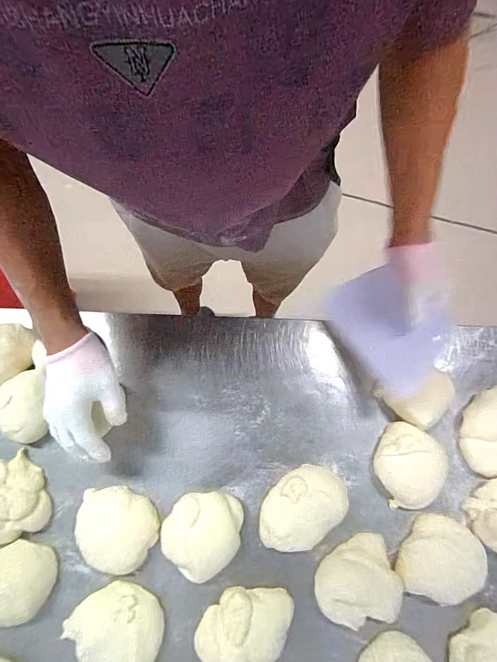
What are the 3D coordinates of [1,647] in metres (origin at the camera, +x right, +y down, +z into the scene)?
(-0.333, 0.427, 0.451)

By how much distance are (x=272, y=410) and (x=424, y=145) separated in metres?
0.42

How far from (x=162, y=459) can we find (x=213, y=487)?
0.09 m

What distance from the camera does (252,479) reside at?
0.50m

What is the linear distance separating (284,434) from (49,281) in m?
0.39

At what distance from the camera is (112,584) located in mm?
452

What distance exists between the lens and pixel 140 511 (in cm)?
47.7

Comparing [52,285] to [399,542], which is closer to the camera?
[52,285]

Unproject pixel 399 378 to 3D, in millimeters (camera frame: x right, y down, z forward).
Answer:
(234, 74, 518)

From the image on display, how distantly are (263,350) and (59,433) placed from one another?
310 millimetres

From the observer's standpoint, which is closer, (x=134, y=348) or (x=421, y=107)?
(x=421, y=107)

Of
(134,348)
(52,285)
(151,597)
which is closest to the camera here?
(52,285)

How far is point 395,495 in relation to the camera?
0.48 meters

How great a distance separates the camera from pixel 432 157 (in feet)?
1.38

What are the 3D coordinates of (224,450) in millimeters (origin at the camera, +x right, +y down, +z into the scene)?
(-36, 183, 511)

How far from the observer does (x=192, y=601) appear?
460 millimetres

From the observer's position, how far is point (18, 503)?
466 mm

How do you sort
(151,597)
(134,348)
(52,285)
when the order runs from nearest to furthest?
(52,285) < (151,597) < (134,348)

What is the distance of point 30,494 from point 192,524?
0.789ft

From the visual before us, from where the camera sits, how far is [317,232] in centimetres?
63.3

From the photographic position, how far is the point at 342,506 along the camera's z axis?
1.577ft

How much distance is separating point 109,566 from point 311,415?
0.35 meters

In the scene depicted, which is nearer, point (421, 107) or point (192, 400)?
point (421, 107)
